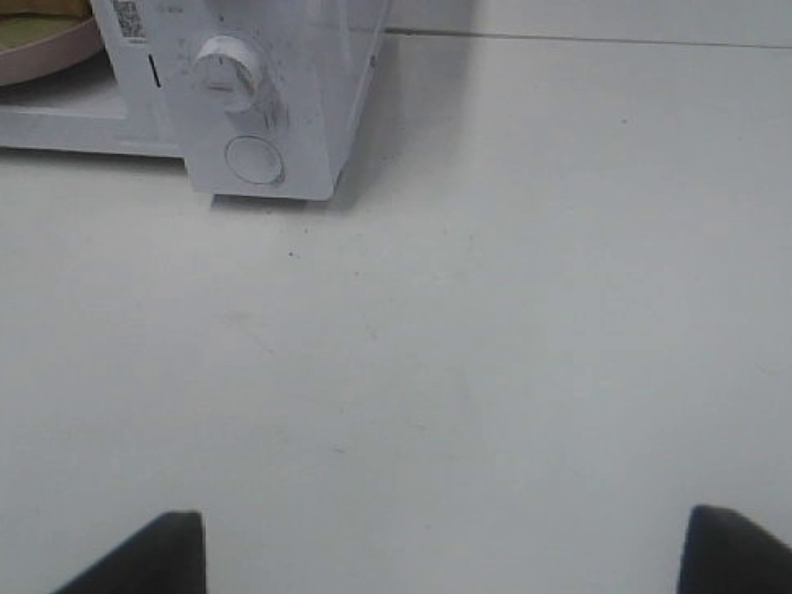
A person stands in front of the camera, facing it. Which of their hands, left or right, is nearer to the round button at pixel <251, 157>?
(A) left
(B) right
B
If the round button at pixel <251, 157> is the target, which direction of camera turn would worsen the aim, left or right?
(A) left
(B) right
B
